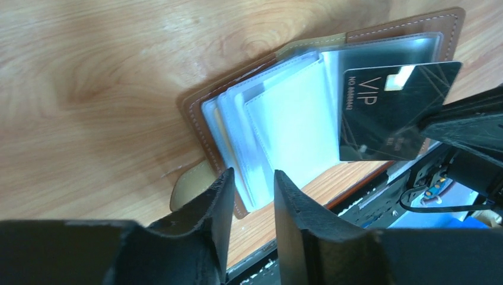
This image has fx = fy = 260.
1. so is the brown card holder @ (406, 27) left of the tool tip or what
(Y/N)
N
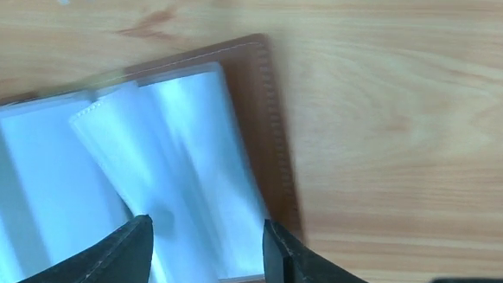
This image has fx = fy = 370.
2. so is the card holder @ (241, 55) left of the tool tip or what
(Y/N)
N
